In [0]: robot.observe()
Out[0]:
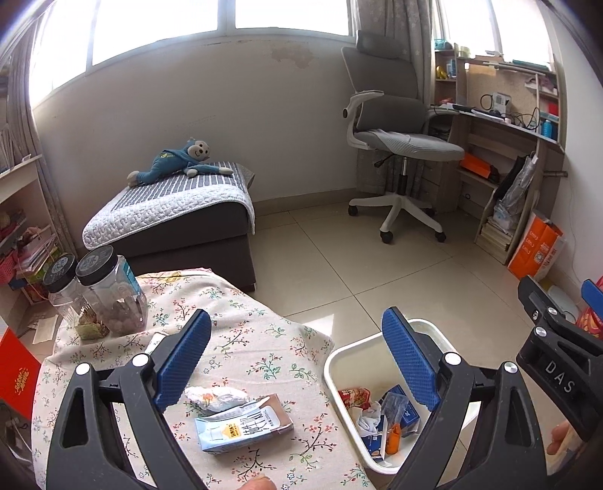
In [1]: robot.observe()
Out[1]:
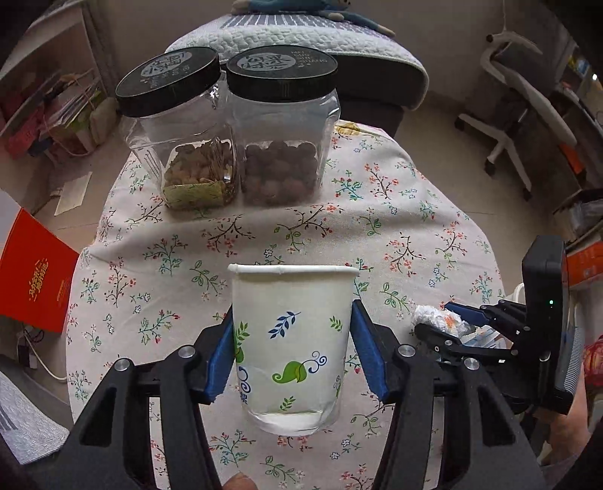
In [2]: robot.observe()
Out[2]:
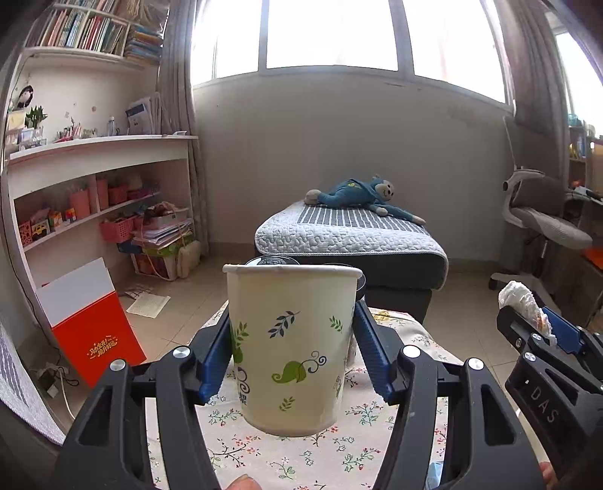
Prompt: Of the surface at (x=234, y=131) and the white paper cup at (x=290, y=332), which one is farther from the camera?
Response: The surface at (x=234, y=131).

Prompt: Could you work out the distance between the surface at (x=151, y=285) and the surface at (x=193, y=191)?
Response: Around 572mm.

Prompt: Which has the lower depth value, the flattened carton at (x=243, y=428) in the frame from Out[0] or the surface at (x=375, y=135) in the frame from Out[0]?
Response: The flattened carton at (x=243, y=428) in the frame from Out[0].

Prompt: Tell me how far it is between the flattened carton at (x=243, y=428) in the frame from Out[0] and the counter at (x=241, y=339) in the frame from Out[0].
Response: Around 161mm.

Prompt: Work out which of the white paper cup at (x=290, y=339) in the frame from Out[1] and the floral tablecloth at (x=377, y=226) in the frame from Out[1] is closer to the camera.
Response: The white paper cup.

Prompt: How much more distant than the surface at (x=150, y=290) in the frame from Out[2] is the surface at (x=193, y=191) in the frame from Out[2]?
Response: Around 194mm.

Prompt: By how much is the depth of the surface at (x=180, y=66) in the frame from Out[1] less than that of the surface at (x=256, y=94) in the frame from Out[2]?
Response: 906mm.

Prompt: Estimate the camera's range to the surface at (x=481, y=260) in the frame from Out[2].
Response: Around 1114mm.

